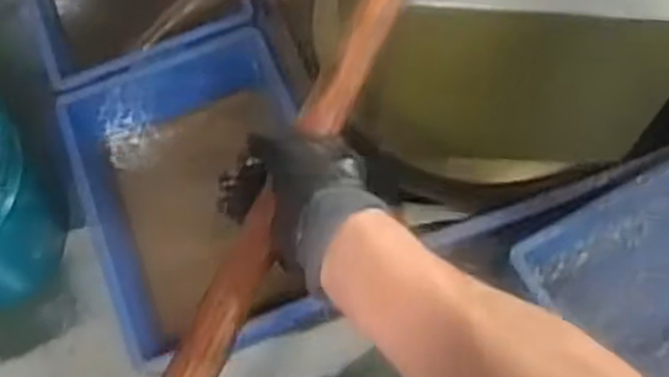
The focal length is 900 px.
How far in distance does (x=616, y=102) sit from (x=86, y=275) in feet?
3.029

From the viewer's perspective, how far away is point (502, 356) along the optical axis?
45.6 cm

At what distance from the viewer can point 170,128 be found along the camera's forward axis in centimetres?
156.0

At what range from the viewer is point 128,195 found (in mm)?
1564

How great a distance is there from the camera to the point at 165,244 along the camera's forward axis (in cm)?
157.8

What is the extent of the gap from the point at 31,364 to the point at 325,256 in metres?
1.051

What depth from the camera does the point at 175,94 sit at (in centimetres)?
154.8

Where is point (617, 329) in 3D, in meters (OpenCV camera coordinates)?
(0.441, 0.217, 1.425)

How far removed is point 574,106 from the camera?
1.002m

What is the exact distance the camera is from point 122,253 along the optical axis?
1.416 metres

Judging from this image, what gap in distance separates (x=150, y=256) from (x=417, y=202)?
0.482 metres

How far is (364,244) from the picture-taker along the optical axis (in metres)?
0.552

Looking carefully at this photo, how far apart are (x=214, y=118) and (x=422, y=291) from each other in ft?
3.667

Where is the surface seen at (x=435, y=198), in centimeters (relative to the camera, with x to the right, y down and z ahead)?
(15.7, 1.5, 140.1)

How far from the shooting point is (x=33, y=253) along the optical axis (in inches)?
54.97

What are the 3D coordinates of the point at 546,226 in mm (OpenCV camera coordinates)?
(325, 56, 1392)

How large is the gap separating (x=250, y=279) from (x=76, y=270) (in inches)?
38.11
